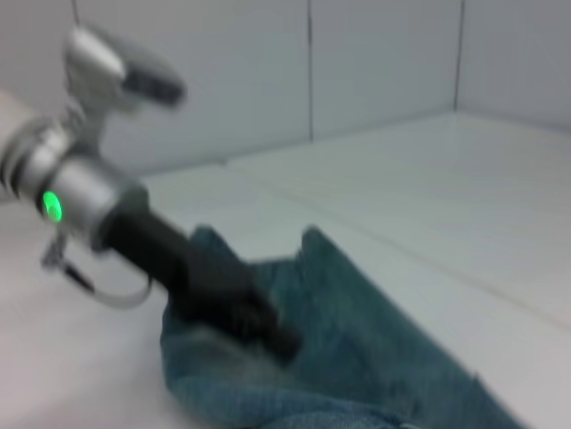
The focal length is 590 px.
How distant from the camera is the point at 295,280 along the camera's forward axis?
59.1cm

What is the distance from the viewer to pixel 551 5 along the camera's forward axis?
108.6cm

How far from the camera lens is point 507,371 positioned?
0.468 m

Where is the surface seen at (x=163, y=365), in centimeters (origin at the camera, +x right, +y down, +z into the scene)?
(-9.9, 12.2, 48.7)

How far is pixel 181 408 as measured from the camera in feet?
1.462

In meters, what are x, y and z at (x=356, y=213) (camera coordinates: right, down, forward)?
(0.095, -0.002, 0.799)

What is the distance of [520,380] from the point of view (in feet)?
1.499

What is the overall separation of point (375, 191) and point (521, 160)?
0.924 ft

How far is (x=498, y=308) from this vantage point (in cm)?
55.5

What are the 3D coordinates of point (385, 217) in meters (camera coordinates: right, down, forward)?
(0.131, 0.005, 0.777)

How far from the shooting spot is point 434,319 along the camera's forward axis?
1.776ft

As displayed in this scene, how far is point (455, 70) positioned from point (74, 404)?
1064mm

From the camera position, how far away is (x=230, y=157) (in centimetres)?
103.7

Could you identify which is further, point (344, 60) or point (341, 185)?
point (344, 60)

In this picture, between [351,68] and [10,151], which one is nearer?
[10,151]

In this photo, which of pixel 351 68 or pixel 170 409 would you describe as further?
pixel 351 68

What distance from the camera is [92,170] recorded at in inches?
16.24

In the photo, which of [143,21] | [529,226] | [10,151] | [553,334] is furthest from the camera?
[143,21]

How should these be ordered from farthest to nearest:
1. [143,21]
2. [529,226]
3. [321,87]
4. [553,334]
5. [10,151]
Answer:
[321,87]
[143,21]
[529,226]
[553,334]
[10,151]

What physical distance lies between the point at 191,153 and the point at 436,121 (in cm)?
55.8

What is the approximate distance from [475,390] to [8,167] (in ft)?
1.183

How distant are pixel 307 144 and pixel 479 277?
1.863ft

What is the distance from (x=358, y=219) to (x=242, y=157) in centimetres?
34.2
